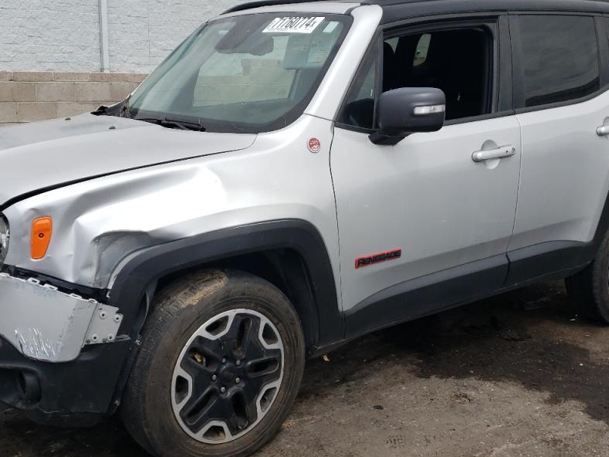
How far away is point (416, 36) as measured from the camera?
4.05 metres

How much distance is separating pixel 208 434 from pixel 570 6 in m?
3.18

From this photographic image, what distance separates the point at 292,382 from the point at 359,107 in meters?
1.25

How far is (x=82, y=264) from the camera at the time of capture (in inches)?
109

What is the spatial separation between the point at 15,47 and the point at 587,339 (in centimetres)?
1422

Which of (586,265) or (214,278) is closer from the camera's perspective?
(214,278)

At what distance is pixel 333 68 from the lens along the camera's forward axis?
355cm

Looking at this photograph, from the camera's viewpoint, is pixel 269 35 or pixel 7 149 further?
pixel 269 35

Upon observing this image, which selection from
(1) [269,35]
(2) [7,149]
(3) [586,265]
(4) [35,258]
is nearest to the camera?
(4) [35,258]

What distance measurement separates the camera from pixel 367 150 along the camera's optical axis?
353cm

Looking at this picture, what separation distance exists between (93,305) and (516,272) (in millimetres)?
2410

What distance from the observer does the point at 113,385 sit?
9.61 feet

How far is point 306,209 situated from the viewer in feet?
10.8

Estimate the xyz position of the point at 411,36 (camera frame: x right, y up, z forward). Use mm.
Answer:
(539, 962, 4003)

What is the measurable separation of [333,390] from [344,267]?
943 millimetres

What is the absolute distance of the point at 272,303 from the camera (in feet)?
10.7

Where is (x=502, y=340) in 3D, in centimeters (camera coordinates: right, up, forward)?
(122, -69, 486)

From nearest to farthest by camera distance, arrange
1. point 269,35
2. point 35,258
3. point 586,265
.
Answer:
point 35,258, point 269,35, point 586,265

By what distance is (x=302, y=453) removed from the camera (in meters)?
3.47

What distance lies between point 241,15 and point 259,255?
1.56 meters

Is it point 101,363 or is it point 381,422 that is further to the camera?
point 381,422

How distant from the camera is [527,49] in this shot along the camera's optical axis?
4289 millimetres

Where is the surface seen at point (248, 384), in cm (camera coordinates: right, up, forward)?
(-23, -64, 328)
